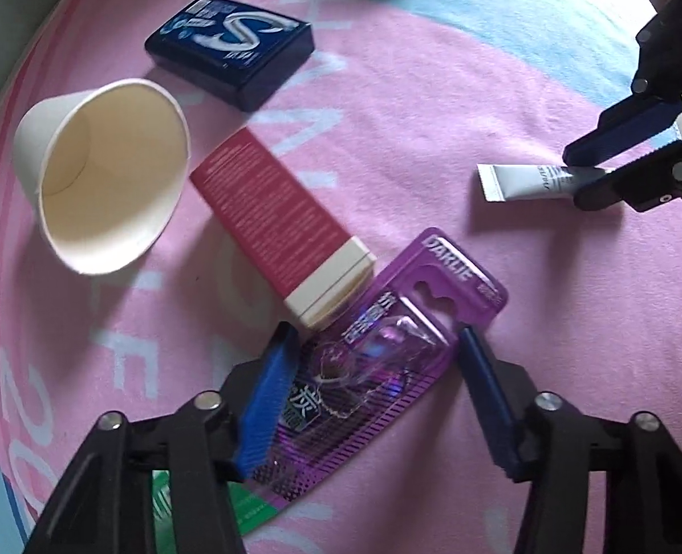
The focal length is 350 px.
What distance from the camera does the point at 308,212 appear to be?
10.4 centimetres

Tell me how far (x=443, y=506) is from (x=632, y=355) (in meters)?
0.102

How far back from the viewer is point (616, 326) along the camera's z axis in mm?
114

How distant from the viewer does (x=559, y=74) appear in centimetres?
13.7

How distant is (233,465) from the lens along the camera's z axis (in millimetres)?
66

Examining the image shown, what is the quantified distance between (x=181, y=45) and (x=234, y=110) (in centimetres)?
5.0

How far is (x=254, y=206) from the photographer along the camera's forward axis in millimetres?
106

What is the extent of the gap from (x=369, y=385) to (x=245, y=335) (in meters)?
0.049

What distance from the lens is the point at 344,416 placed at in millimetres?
116

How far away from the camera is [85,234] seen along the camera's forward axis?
0.117 meters

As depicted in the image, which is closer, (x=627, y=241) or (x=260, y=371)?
(x=260, y=371)

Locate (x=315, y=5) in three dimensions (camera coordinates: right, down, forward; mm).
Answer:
(-19, -154, 158)

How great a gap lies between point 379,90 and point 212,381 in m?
0.143

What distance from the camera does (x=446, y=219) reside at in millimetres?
129

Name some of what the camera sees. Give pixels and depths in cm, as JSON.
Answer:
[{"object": "white paper cup", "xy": [99, 175], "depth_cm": 14.0}, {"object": "long red-and-cream carton", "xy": [279, 227], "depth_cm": 10.4}, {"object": "purple-and-green plastic toothbrush blister pack", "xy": [390, 358], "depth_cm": 11.9}]

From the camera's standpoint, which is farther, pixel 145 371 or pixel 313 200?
pixel 145 371

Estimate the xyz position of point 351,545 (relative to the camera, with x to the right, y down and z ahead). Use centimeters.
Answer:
(0.1, 10.8, 11.1)

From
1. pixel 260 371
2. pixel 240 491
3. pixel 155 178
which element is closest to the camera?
pixel 260 371
